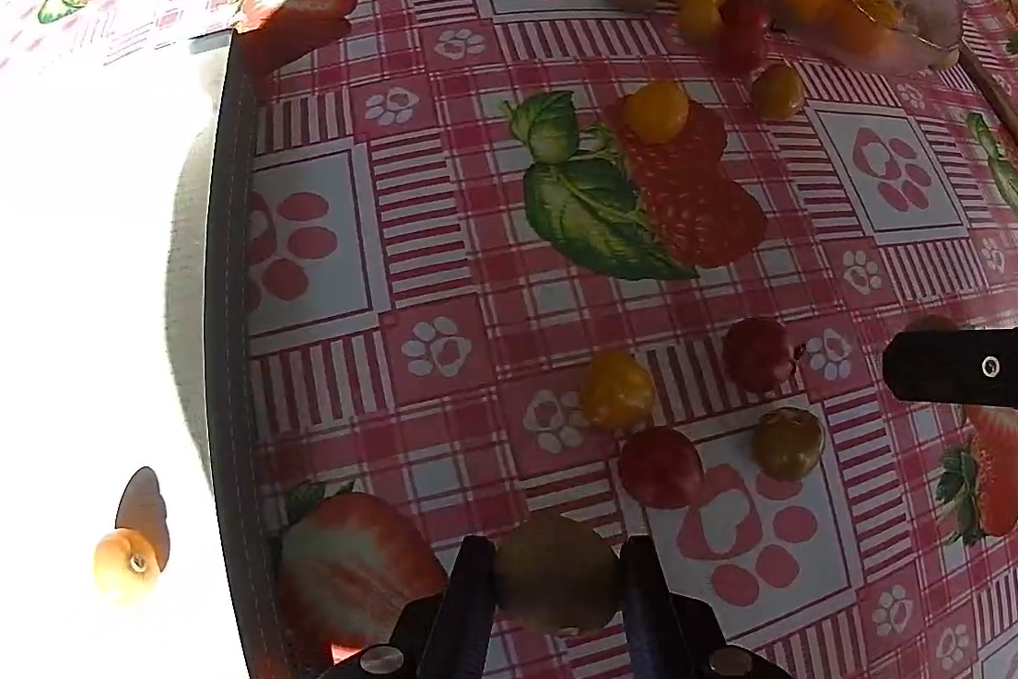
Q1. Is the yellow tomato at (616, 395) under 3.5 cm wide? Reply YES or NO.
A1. YES.

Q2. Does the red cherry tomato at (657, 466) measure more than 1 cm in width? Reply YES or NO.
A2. YES.

